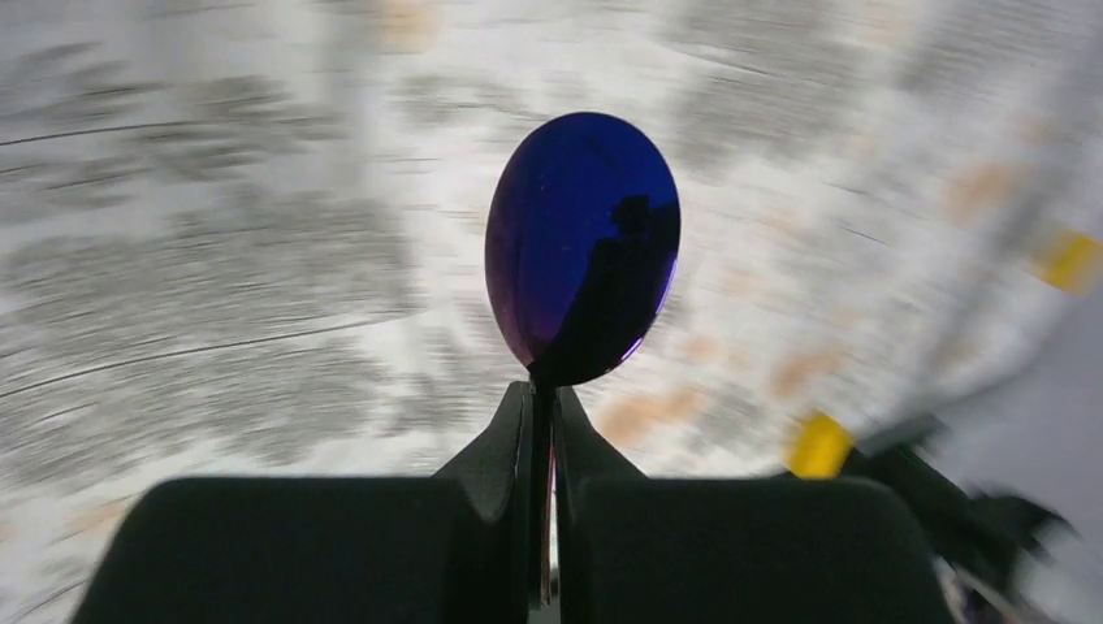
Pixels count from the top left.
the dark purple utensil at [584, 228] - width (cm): 4
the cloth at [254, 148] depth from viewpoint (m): 0.15
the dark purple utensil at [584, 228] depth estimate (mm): 104
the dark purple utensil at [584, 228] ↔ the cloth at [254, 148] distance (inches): 4
